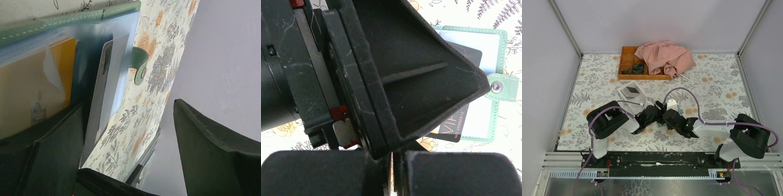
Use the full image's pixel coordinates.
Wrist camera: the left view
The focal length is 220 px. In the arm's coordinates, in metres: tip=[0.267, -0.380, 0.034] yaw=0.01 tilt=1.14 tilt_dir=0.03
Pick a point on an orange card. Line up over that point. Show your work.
Orange card: pixel (17, 98)
Where the gripper would land: (104, 92)
Gap right in the picture: about -0.050 m
Gap up in the picture: about 0.058 m, ignoring height (the point only appears below the landing spot because of the viewpoint)
Picture right, in the arm's axes = (cos(yaw), sin(yaw)) = (cos(0.01), sin(0.01)) = (1.000, 0.010)
Picture up, in the arm's axes = (-sin(yaw), cos(yaw)) = (-0.010, 1.000)
Move = gap right * picture right + gap up * picture up = -0.050 * (1.000, 0.010) + 0.058 * (-0.010, 1.000) = (-0.051, 0.058) m
Goal = tip + move = (0.267, -0.380) + (-0.051, 0.058) = (0.216, -0.322) m
Distance to move = sqrt((-0.051)^2 + 0.058^2) = 0.077 m
Lined up already (within 0.02 m)? 0.077 >= 0.02, so no
